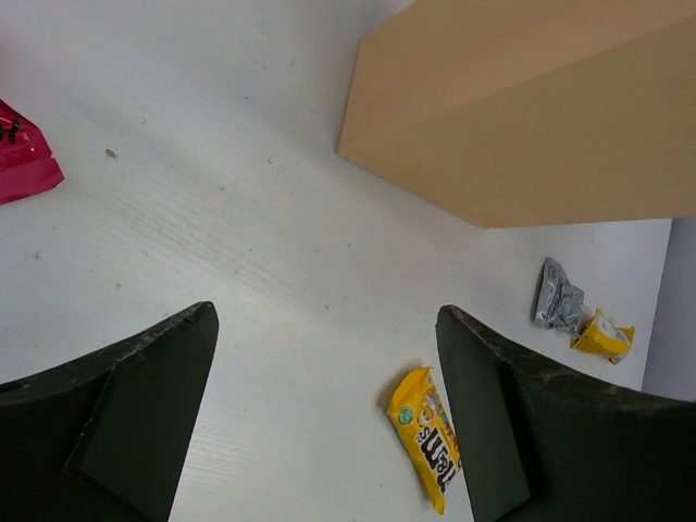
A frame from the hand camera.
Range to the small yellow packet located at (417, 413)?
38.1 cm
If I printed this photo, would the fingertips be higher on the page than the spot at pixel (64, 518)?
Yes
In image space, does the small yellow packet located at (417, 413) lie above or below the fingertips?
Below
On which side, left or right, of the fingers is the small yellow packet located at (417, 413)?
Right
